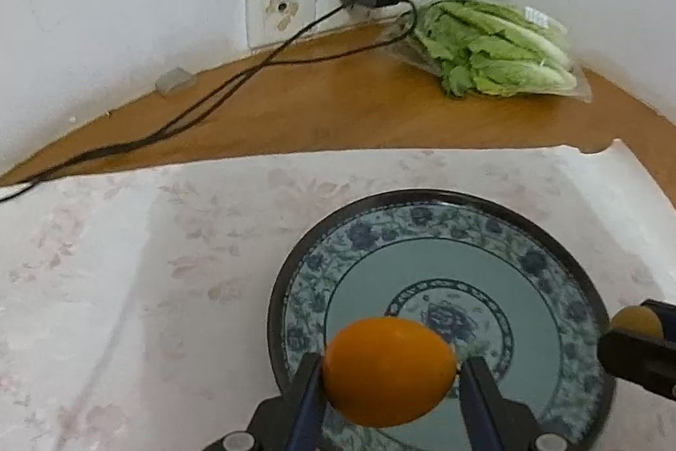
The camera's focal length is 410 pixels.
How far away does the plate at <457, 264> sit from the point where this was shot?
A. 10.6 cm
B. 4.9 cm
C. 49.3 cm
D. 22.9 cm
D
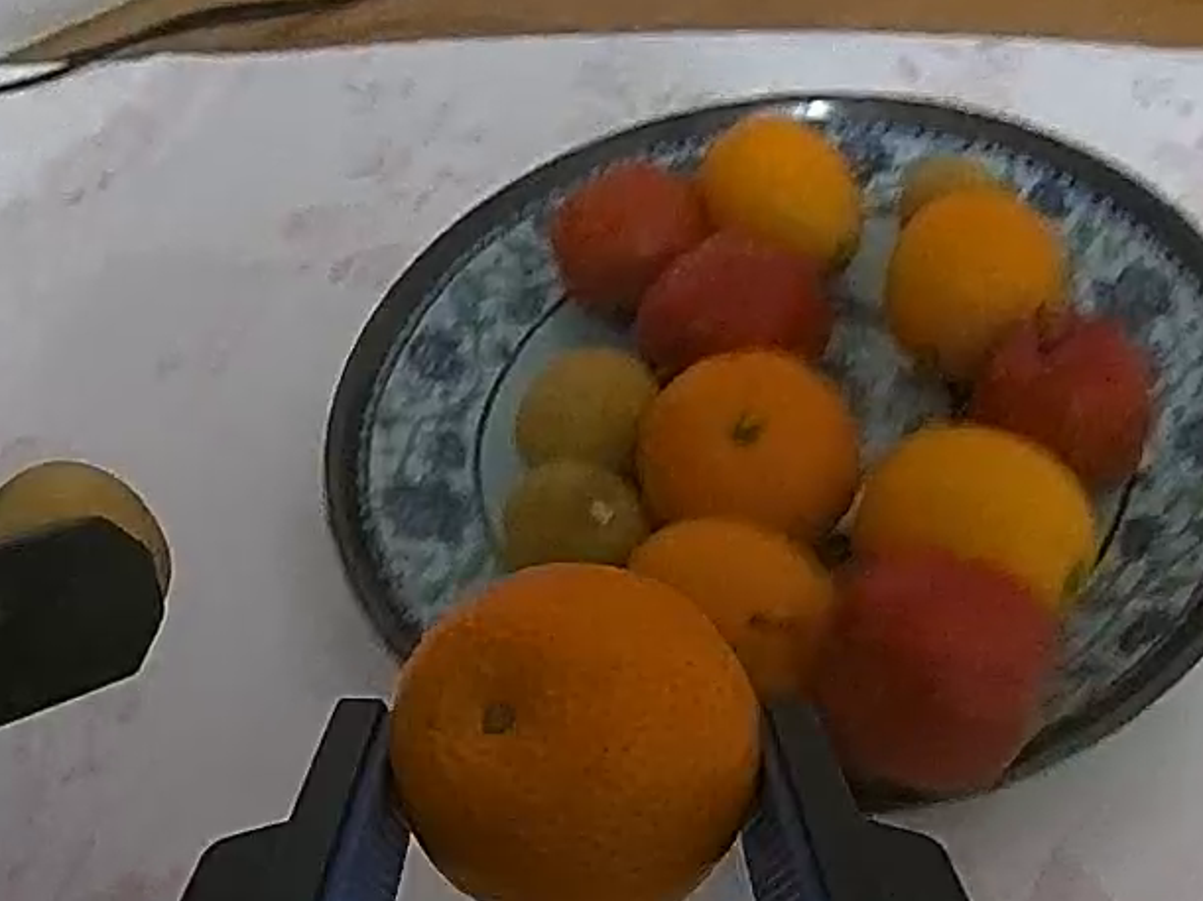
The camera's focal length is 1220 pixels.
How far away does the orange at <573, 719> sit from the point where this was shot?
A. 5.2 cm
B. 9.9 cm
B
